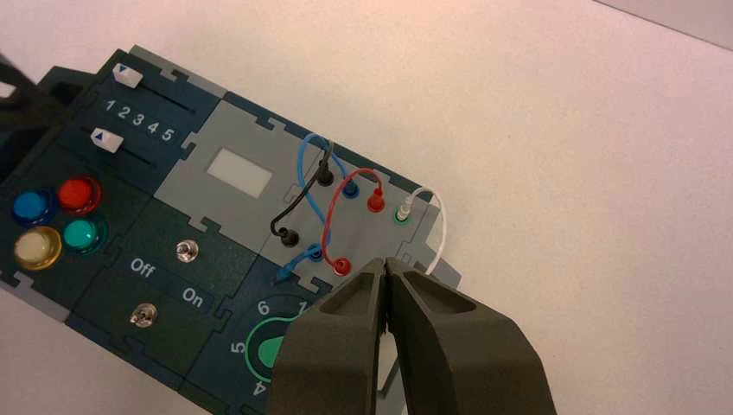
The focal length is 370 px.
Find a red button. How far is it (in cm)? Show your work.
Pixel: (79, 190)
Edge pixels: (79, 177), (79, 214)
Apparent size = 214 - 177 = 37 px
True size ≈ 2.9 cm
Distance from the camera = focal length * true size / apparent size = 370 * 2.9 / 37 = 29.0 cm
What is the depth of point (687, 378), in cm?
33.7
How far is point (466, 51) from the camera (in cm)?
43.2
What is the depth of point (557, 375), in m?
0.336
